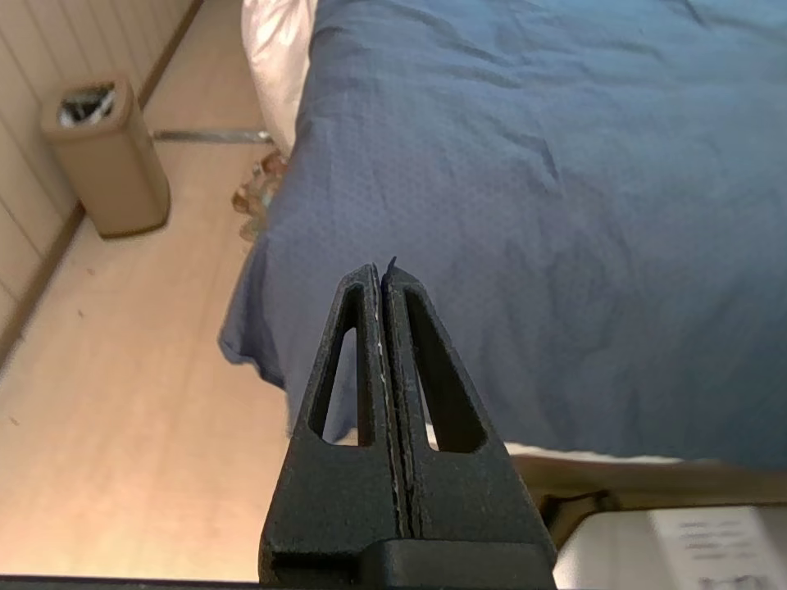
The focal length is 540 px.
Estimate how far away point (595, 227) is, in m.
0.37
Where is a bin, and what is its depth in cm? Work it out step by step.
Pixel: (106, 155)
Endpoints: (77, 84), (136, 235)
Size in the image = √((136 - 77)² + (235 - 84)²) = 162 px
Physical size ≈ 35.9 cm
Distance = focal length × physical size / size in the image = 540 × 35.9 / 162 = 119.7 cm
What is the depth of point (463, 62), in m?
0.47
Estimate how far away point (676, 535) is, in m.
0.52
